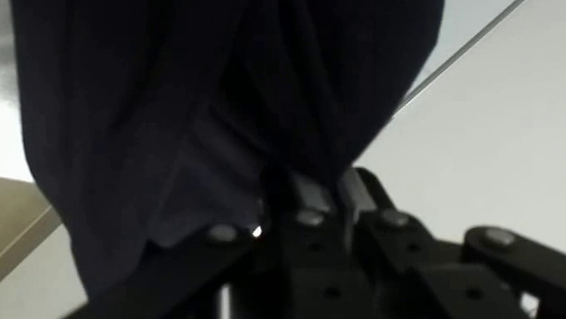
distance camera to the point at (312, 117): 15.4 centimeters
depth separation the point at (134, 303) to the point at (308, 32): 4.9 centimeters
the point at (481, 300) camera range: 10.3 centimeters
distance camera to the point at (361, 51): 15.5 centimeters
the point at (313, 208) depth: 13.9 centimeters
